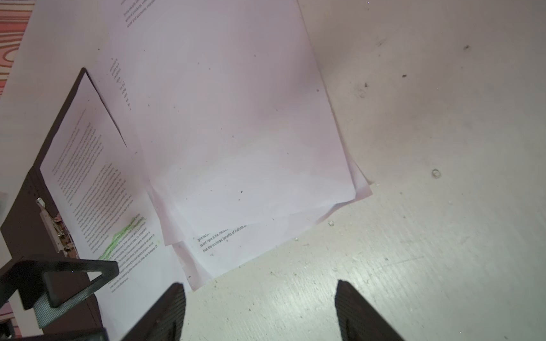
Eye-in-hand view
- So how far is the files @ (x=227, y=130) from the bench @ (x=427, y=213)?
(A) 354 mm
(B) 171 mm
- B
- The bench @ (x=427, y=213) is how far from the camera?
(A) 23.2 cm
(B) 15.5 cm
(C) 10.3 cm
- B
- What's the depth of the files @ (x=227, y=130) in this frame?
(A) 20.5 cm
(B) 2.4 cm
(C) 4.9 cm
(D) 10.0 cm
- A
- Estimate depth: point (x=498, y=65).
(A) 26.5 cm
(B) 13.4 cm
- B
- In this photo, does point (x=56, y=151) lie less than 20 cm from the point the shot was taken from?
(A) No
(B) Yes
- A
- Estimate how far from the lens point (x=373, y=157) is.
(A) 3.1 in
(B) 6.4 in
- B
